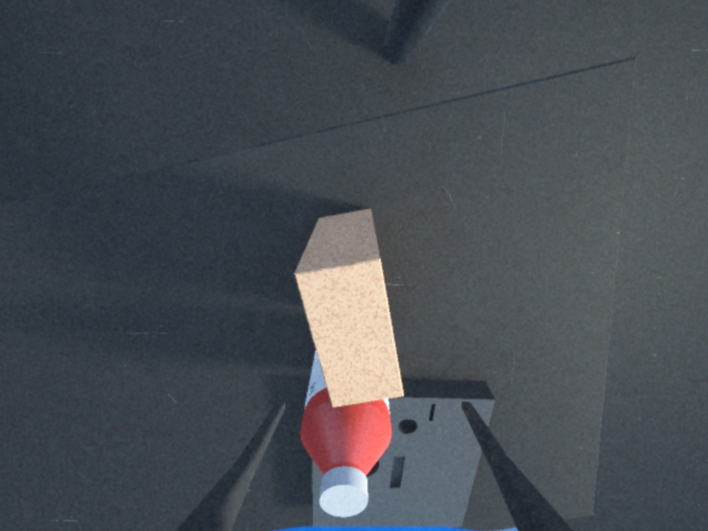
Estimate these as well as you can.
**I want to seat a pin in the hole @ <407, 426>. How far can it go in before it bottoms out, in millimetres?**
11 millimetres

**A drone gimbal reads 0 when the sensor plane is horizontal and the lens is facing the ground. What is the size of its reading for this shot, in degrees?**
20 deg

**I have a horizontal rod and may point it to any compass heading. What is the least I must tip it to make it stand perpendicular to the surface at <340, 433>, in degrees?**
32 deg

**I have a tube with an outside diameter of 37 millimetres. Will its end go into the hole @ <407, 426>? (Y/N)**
N

